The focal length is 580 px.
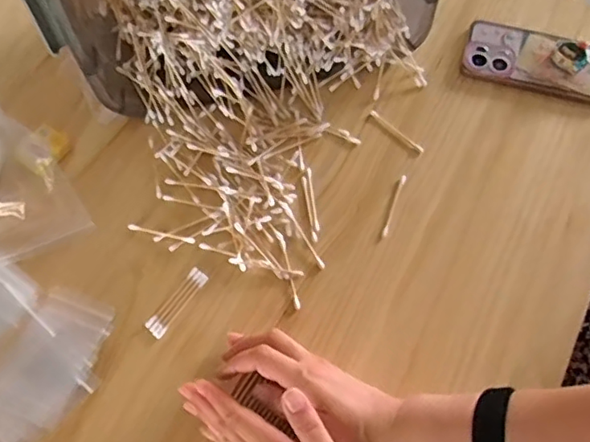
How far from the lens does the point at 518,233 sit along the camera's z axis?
23.33 inches

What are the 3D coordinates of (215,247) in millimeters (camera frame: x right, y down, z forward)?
(-78, 26, 573)

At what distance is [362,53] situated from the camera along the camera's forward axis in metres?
0.637

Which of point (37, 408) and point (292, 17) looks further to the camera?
point (292, 17)

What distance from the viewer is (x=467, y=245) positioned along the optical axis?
0.581 m

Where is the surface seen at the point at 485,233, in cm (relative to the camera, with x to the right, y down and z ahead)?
(19.3, 1.3, 58.8)

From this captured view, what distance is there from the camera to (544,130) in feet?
2.098

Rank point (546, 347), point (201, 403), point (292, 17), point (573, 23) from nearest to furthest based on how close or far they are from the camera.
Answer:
point (201, 403), point (546, 347), point (292, 17), point (573, 23)

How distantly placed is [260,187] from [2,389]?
0.301 metres

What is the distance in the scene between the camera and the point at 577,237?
59.4 cm

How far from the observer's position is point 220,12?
23.49 inches

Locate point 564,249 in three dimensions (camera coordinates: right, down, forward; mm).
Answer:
(273, 29, 588)

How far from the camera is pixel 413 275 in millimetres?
570

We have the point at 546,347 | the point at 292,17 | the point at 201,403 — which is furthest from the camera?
the point at 292,17

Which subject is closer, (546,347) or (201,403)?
(201,403)

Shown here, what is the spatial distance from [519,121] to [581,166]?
0.265ft

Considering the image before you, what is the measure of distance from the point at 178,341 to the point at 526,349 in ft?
1.062

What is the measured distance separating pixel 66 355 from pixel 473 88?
0.511 m

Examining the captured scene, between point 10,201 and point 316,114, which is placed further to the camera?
point 316,114

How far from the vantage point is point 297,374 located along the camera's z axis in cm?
45.3

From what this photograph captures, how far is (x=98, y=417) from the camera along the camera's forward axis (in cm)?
51.4

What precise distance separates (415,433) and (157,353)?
24.5 cm

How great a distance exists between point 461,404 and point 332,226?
0.222 meters
